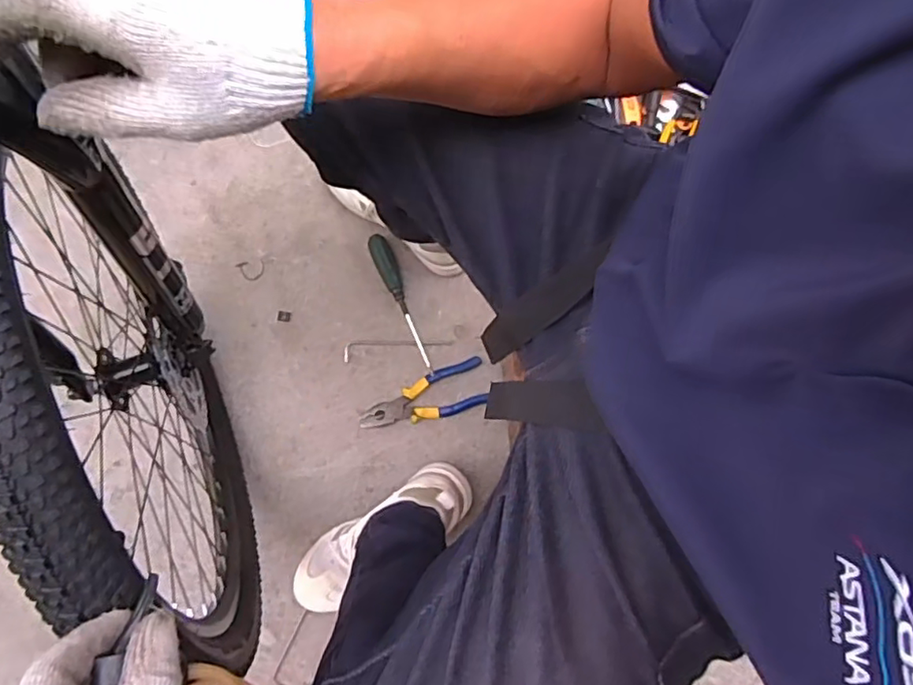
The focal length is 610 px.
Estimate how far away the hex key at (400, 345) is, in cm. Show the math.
Opposite edges: (344, 345), (451, 347)
Real span across the line of sight ≈ 16.3 cm
Span in the image = √((451 − 344)² + (347 − 345)²) = 107 px
Distance = focal length × real span ÷ span in the image = 610 × 16.3 ÷ 107 = 92.9 cm
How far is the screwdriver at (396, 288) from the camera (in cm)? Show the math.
Opposite edges: (375, 233), (431, 371)
Real span across the line of sight ≈ 22.6 cm
Span in the image = √((431 − 375)² + (371 − 233)²) = 149 px
Distance = focal length × real span ÷ span in the image = 610 × 22.6 ÷ 149 = 92.5 cm
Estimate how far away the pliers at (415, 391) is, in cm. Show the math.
Opposite edges: (359, 426), (482, 358)
Real span across the line of sight ≈ 20.8 cm
Span in the image = √((482 − 359)² + (426 − 358)²) = 141 px
Distance = focal length × real span ÷ span in the image = 610 × 20.8 ÷ 141 = 90.0 cm
